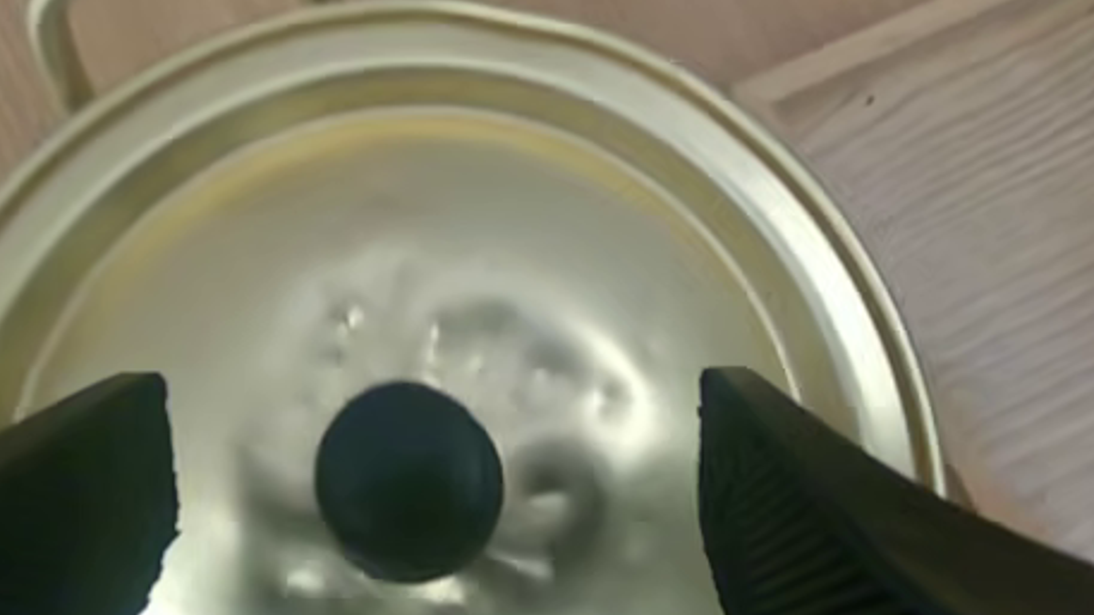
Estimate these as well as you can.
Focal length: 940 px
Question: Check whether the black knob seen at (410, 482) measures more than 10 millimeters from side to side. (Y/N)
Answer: Y

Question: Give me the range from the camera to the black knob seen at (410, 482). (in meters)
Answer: The camera is 0.123 meters from the black knob seen at (410, 482).

